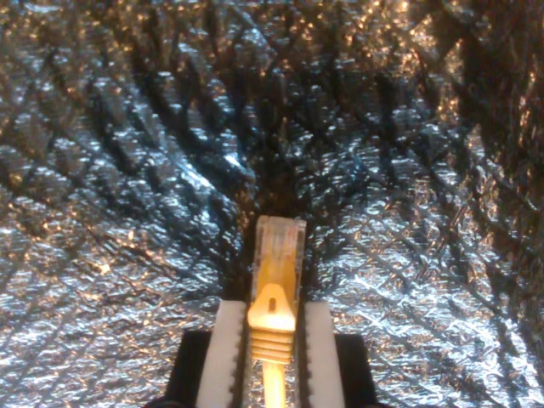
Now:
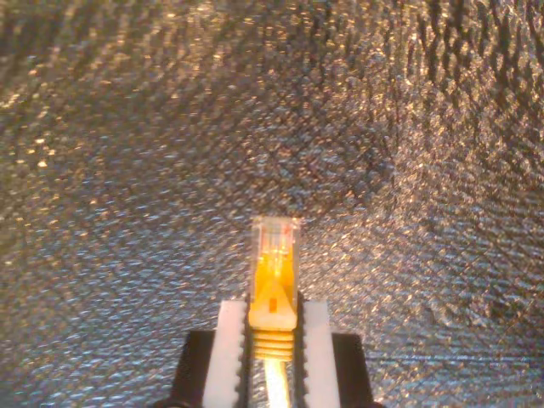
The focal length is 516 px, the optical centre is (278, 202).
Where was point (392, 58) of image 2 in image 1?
out of view
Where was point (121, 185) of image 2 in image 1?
out of view
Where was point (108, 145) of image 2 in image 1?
out of view
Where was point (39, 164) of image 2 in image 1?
out of view
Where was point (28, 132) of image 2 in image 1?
out of view
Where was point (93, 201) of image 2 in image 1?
out of view
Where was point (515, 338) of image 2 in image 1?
out of view
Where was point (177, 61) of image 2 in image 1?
out of view
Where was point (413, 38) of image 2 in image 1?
out of view
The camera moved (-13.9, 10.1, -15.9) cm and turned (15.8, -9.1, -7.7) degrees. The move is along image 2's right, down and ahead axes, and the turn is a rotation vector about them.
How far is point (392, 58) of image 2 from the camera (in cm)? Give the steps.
Same point in image 1: out of view, so can't triangulate
Depth by eye: about 27.8 cm
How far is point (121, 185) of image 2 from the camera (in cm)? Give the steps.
Same point in image 1: out of view, so can't triangulate
Depth by eye: about 30.3 cm
